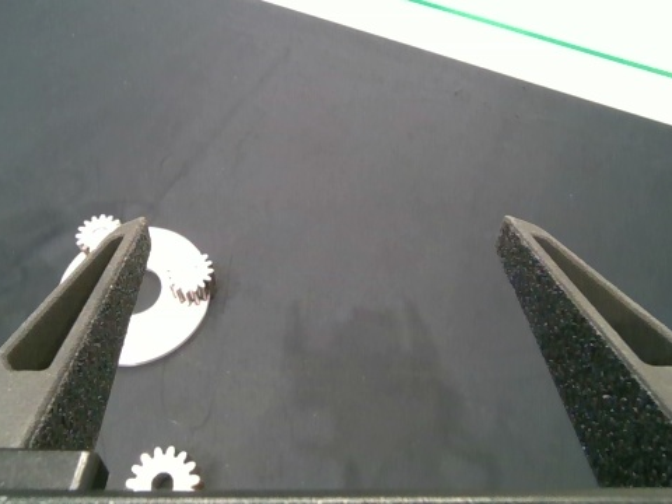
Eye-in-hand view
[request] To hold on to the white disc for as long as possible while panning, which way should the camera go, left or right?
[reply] left
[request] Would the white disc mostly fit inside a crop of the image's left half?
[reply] yes
